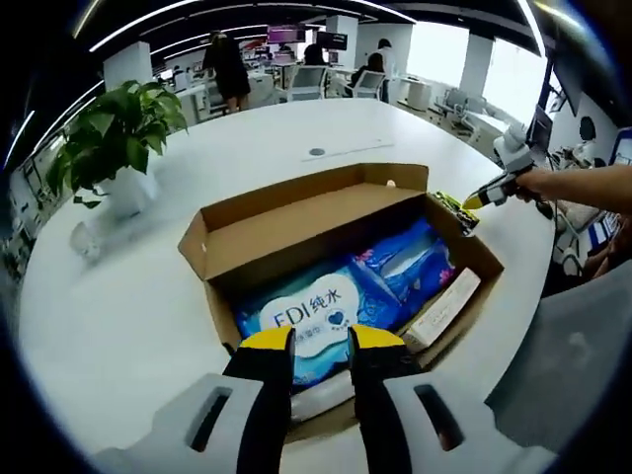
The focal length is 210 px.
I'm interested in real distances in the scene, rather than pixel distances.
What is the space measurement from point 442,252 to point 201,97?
338.8 centimetres

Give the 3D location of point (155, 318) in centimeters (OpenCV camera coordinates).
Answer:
(-24.1, 11.9, 21.1)

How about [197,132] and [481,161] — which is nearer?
[481,161]

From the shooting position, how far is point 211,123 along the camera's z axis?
0.718 meters

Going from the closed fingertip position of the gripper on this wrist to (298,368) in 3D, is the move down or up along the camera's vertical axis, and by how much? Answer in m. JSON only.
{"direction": "down", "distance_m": 0.082}

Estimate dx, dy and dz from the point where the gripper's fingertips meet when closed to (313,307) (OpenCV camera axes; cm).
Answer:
(-0.7, 2.5, 8.6)

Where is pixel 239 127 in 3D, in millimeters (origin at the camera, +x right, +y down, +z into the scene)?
(-305, -395, 647)

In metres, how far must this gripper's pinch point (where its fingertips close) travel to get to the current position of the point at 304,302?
0.093

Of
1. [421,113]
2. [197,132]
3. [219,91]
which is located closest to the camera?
[197,132]

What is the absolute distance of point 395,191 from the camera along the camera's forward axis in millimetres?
297

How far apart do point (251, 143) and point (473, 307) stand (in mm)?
628

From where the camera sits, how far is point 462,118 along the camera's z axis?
2967 mm

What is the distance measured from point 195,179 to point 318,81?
239.7 centimetres

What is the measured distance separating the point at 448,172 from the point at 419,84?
480.9 centimetres

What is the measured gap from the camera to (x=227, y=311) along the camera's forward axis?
179mm

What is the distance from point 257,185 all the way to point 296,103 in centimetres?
72.5

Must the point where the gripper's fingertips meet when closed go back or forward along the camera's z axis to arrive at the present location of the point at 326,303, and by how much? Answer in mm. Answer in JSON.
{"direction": "forward", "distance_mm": 89}

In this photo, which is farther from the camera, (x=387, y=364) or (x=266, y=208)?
(x=266, y=208)

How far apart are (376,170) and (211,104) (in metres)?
3.034

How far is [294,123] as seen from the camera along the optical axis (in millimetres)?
654

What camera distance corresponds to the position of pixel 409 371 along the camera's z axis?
2.41 inches

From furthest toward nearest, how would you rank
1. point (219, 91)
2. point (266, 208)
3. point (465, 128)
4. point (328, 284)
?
point (465, 128) > point (219, 91) > point (266, 208) > point (328, 284)

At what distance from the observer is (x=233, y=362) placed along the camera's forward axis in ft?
0.226

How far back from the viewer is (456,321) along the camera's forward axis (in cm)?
17.4

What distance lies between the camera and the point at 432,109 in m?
3.827

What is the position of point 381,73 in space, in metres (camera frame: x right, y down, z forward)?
(0.817, -2.254, 2.167)
